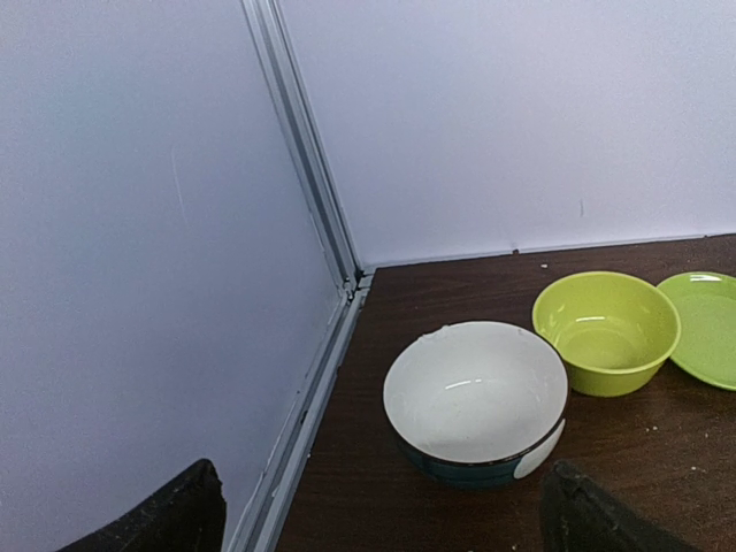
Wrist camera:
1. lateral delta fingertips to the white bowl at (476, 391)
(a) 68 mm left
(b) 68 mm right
b
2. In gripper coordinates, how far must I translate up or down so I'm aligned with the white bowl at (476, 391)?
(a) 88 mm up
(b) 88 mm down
b
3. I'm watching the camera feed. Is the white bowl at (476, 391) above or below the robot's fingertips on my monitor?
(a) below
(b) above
b
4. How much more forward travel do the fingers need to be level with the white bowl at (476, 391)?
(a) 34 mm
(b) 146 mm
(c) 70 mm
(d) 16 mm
b
